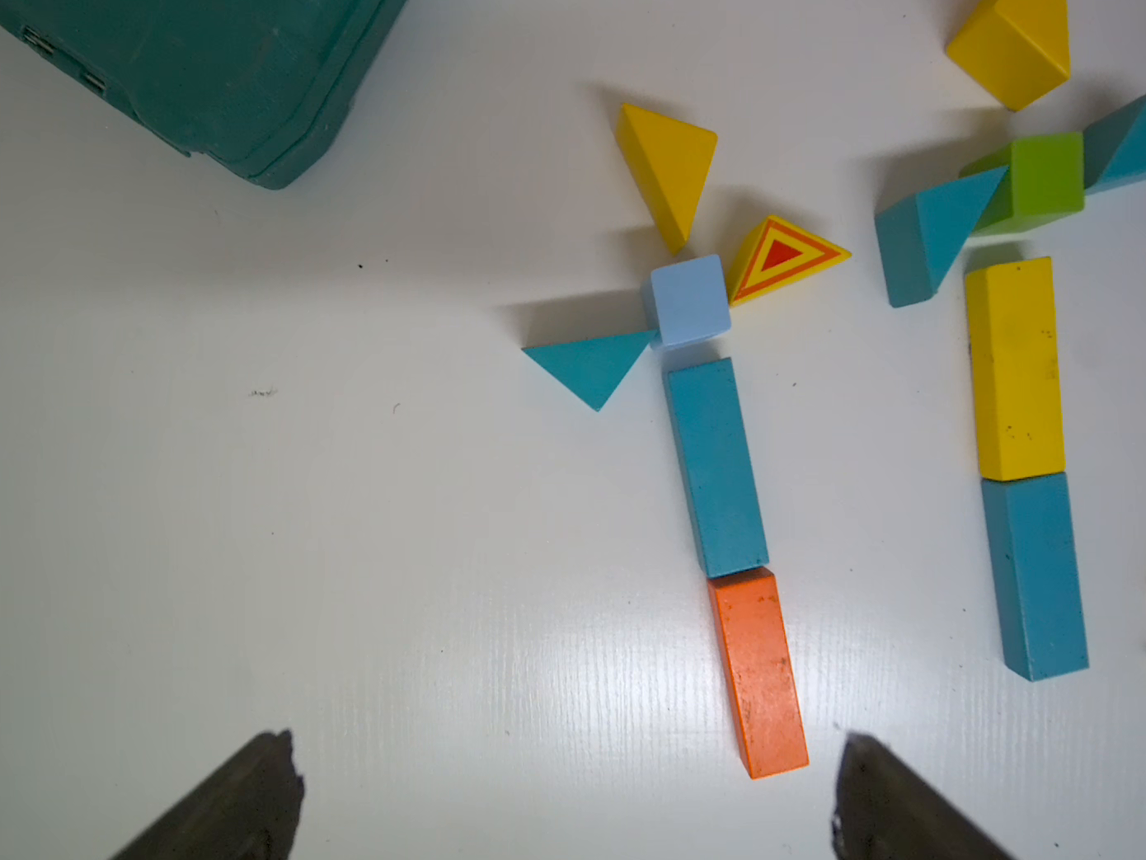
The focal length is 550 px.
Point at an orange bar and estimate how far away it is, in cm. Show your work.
Pixel: (746, 605)
Endpoints: (740, 573), (779, 773)
Apparent span = √((779 − 740)² + (773 − 573)²) = 204 px
Real span ≈ 9.2 cm
Distance = focal length × real span ÷ apparent span = 550 × 9.2 ÷ 204 = 24.8 cm
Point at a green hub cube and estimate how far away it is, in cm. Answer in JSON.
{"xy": [1038, 196], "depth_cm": 22.6}
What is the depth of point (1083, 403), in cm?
26.3
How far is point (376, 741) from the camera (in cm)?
27.1
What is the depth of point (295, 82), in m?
0.20
